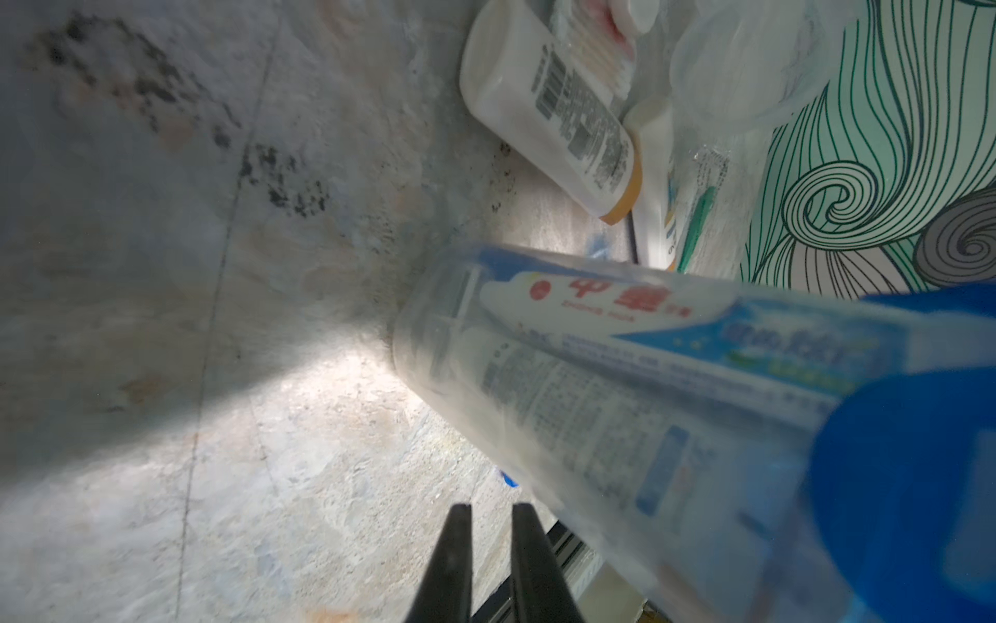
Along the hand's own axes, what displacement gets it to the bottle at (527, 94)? In the end effector's own frame, reaching the bottle at (527, 94) takes a move of 0.5 inches right, 3.9 inches up and 3.0 inches forward.
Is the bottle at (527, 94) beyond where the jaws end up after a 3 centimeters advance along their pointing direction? Yes.
